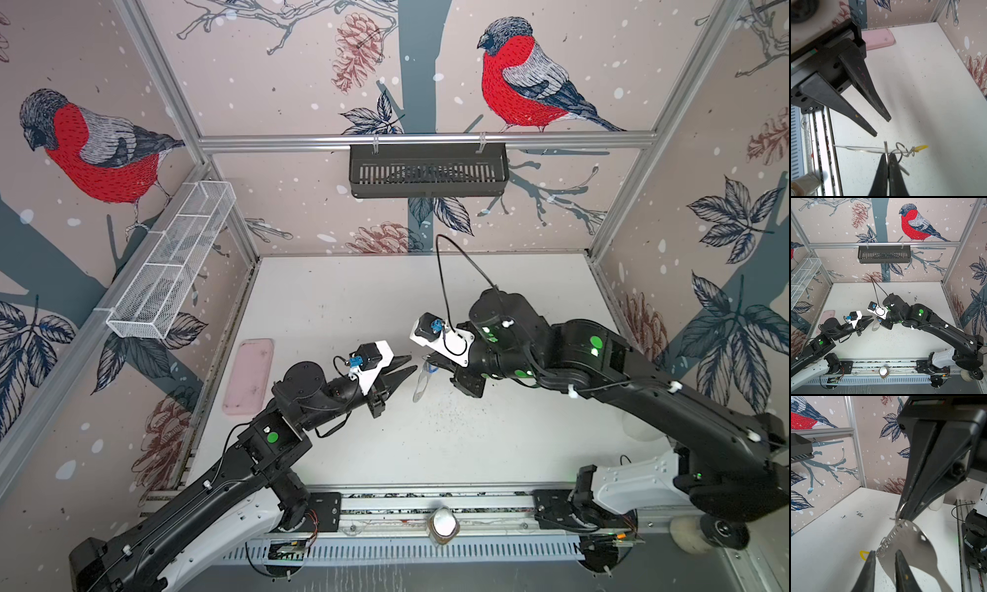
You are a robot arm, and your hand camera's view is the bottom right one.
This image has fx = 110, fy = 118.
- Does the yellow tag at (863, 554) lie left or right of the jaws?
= left
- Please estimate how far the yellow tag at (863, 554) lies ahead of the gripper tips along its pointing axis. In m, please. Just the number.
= 0.222
